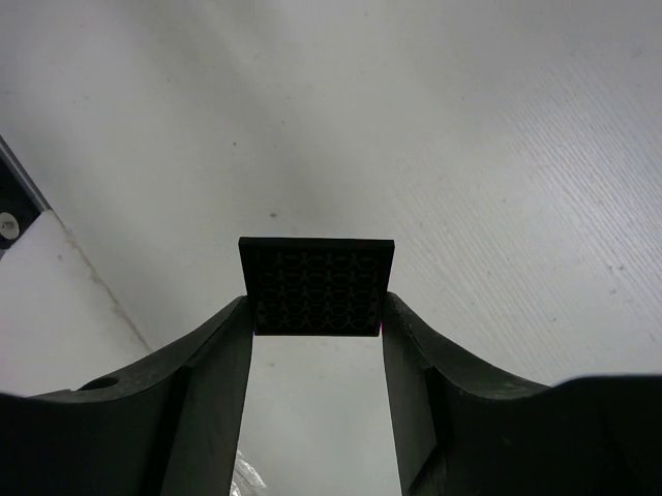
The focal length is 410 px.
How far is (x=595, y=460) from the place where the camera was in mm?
32

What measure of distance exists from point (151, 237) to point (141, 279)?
0.048 meters

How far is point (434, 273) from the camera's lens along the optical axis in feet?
1.081

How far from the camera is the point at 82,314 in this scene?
0.440m

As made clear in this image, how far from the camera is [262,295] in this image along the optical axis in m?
0.140

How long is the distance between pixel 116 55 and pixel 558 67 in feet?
1.199

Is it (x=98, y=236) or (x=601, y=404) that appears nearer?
(x=601, y=404)

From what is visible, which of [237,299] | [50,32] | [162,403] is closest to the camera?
[162,403]

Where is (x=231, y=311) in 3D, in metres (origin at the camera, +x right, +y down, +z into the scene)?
(-0.031, 0.018, 0.124)

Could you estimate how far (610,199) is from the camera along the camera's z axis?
0.284 meters

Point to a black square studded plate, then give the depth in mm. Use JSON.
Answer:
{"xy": [317, 284], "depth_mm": 138}

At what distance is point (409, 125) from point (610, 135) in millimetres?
137

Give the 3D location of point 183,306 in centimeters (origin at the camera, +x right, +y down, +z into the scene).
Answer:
(-14.9, 5.5, 40.5)

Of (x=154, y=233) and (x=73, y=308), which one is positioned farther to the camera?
(x=73, y=308)

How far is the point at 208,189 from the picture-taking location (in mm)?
370

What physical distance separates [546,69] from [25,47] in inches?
18.30

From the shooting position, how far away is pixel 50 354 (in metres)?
0.466

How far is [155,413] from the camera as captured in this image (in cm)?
6.3
